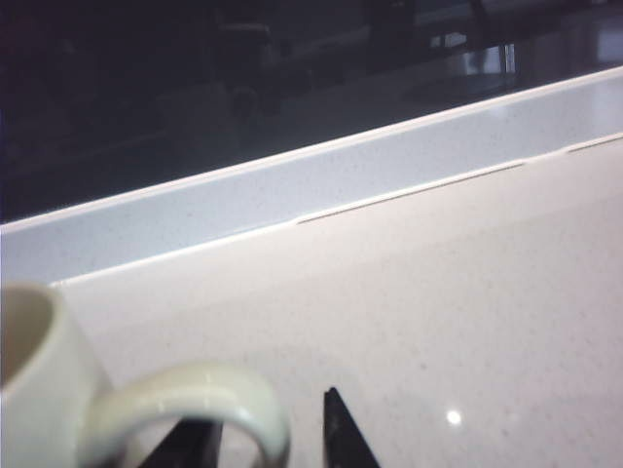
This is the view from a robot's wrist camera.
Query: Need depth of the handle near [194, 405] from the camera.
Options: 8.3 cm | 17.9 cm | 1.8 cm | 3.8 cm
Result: 8.3 cm
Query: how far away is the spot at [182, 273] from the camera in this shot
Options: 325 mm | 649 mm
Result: 325 mm
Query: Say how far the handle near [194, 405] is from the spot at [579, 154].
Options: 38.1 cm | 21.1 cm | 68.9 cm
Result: 38.1 cm
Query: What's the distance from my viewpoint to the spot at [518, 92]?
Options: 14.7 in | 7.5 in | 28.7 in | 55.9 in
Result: 14.7 in
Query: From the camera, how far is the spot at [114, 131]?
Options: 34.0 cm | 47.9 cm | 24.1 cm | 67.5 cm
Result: 34.0 cm
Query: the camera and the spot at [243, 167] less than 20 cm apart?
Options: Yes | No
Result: No
